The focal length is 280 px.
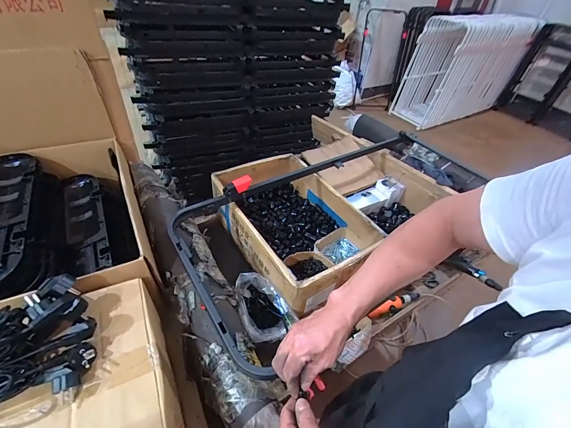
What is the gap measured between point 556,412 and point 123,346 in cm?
55.6

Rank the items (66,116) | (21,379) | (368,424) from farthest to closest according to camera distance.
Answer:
(66,116) → (21,379) → (368,424)

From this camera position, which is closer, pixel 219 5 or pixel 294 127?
pixel 219 5

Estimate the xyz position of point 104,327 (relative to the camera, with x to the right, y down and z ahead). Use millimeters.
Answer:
(-319, 200, 503)

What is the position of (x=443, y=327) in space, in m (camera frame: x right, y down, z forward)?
(0.831, 0.595, 1.495)

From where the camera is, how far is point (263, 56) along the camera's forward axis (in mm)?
1417

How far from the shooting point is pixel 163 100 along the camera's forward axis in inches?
53.01

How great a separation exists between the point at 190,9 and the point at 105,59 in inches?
23.94

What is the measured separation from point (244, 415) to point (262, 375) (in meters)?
0.07

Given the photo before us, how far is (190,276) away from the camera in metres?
0.63

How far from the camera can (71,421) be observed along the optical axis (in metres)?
0.41

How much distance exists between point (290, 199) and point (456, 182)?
0.61 m

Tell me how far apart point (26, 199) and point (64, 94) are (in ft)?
1.01

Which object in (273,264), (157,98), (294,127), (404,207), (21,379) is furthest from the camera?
(294,127)

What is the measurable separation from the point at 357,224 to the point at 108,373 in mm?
720

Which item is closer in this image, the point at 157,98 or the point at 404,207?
the point at 404,207

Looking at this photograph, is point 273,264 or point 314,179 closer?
point 273,264

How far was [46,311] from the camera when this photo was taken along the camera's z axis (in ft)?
1.43

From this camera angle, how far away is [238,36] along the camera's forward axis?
1329 millimetres

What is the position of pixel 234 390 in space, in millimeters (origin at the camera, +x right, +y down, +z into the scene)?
(-89, 310, 501)

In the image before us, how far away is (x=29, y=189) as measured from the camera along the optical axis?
715 millimetres

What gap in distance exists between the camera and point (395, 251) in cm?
45.6

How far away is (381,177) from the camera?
44.97 inches
